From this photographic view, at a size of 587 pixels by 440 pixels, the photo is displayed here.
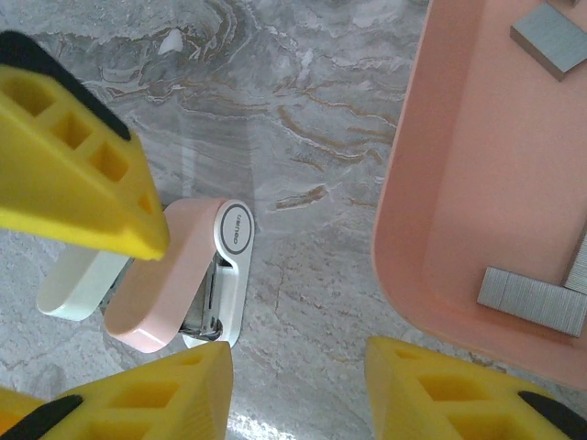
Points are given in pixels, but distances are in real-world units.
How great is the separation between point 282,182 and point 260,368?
7.9cm

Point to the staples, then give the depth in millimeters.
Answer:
(534, 301), 103 millimeters

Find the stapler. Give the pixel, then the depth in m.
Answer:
(187, 280), 0.130 m

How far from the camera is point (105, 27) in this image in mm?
268

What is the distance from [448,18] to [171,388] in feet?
0.415

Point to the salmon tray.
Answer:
(413, 229)

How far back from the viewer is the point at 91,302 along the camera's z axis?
0.156 meters

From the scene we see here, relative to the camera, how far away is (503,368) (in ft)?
0.356

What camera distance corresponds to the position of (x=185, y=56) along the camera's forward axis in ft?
0.707

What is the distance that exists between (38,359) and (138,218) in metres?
0.170

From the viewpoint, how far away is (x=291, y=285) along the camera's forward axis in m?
0.147

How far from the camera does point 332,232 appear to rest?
0.145 m

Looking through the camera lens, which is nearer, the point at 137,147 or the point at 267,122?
the point at 137,147

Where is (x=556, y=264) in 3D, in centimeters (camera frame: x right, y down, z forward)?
(7.9, 1.3, 10.7)

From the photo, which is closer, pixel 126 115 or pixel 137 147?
pixel 137 147

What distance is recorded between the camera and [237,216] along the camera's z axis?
0.149m

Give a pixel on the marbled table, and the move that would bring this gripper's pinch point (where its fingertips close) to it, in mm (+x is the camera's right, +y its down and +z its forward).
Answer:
(304, 111), offset (3, -86, 72)

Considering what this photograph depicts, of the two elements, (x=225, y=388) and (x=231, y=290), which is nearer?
(x=225, y=388)

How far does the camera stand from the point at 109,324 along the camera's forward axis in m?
0.119

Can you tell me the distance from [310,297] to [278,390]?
0.125ft

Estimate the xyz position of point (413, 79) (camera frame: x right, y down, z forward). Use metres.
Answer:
(0.032, -0.038, 0.095)
